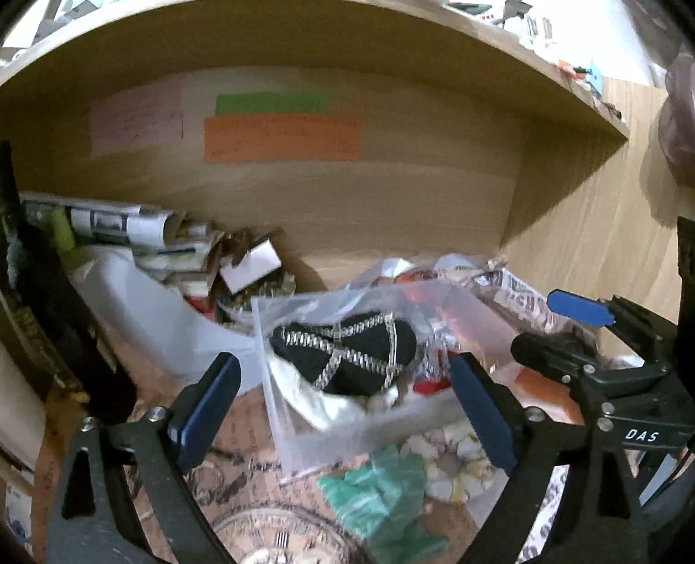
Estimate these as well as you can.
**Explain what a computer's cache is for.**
A cache keeps frequently used data close at hand so it can be accessed faster.

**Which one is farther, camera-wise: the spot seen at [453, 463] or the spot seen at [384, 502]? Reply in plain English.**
the spot seen at [453, 463]

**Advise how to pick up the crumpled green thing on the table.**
Pinch a raised fold gently

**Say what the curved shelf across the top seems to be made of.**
It seems to be made of wood or a wood-look board.

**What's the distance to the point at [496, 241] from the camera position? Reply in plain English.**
Somewhere near 19.9 inches.

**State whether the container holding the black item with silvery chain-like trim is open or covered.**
Open at the top

